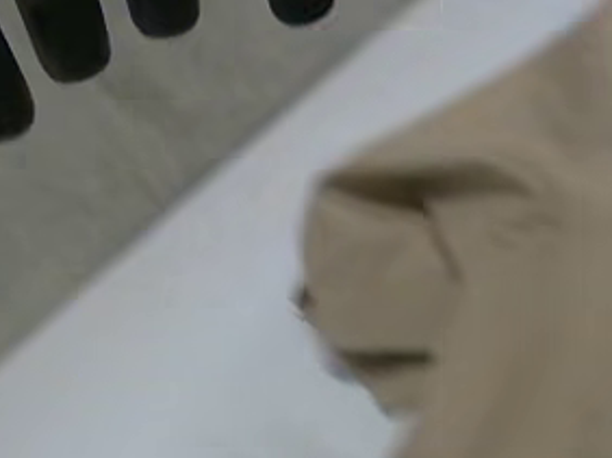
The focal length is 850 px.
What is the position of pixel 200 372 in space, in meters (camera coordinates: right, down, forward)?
(-0.065, 0.089, 0.525)

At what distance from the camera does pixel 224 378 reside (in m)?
0.506

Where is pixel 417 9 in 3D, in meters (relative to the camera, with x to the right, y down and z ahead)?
(0.107, -0.210, 0.833)

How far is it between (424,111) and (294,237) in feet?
0.475

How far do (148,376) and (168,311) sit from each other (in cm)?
7.0

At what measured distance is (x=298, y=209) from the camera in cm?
63.4

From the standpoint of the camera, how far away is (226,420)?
0.473 m

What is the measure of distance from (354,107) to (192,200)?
0.529 ft

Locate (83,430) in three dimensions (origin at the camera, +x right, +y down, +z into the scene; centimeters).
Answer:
(-14.2, 12.9, 53.6)

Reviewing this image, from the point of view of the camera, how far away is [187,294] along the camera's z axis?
2.025 feet

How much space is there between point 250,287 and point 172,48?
257 millimetres

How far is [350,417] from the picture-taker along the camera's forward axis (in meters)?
0.429

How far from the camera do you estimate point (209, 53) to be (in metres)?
0.750

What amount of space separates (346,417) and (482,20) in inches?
16.73

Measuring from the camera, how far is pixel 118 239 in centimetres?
73.1

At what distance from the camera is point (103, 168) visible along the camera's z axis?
0.716m

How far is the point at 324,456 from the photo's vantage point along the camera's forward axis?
16.31 inches
